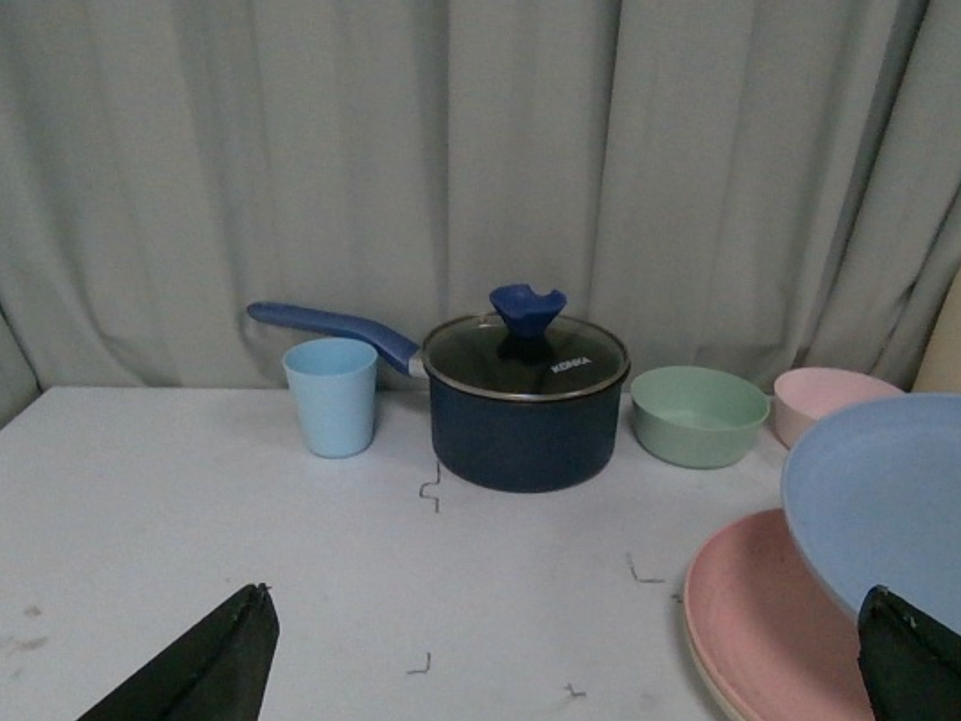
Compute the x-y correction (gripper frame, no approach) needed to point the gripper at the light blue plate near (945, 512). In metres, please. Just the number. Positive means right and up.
0.248, -0.163

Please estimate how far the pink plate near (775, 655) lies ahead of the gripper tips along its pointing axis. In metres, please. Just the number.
0.220

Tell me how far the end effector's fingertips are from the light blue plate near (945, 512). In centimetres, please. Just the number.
38.5

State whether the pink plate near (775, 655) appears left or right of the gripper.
right

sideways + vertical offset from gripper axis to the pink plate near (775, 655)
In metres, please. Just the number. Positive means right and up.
0.160, -0.247

